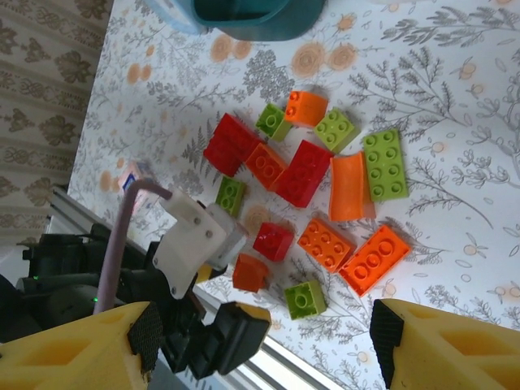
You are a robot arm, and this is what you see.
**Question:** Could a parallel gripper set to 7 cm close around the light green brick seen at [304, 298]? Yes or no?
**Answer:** Yes

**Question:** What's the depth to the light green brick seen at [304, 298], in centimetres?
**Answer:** 32

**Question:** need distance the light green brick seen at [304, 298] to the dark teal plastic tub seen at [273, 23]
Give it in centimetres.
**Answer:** 28

